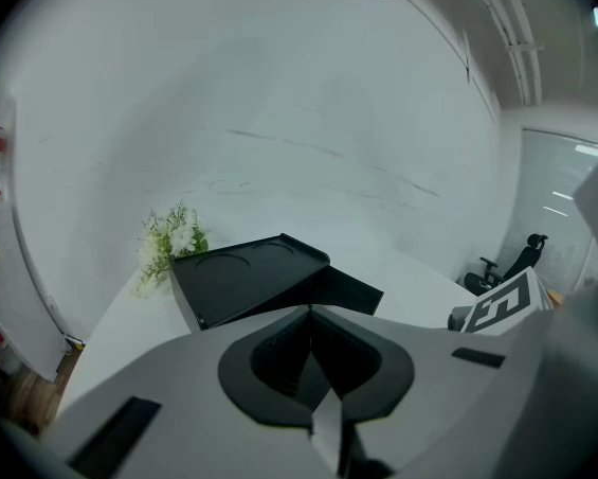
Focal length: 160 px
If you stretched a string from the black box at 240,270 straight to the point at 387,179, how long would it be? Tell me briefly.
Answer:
Around 0.597 m.
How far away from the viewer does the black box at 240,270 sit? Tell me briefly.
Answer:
Somewhere near 0.231 m.
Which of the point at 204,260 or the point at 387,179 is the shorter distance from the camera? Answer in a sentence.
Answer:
That would be the point at 204,260.
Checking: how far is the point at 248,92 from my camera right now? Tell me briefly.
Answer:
Somewhere near 0.311 m.
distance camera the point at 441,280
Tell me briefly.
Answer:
Estimated at 0.456 m.
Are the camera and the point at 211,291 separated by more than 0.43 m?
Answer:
No.
